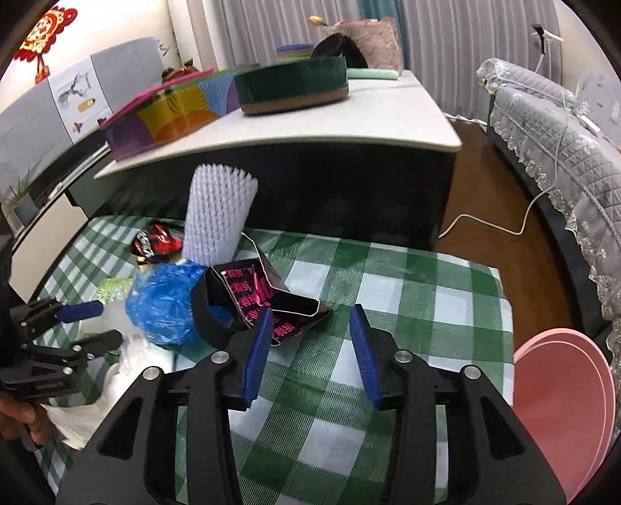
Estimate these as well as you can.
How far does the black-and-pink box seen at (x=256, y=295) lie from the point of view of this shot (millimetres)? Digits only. 145
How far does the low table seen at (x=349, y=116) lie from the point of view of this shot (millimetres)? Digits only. 182
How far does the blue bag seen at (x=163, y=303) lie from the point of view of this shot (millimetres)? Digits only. 144
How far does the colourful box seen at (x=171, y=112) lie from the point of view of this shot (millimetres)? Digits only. 222
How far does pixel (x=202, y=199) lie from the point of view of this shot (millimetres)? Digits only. 189
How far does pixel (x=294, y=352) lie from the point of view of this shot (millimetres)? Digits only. 152
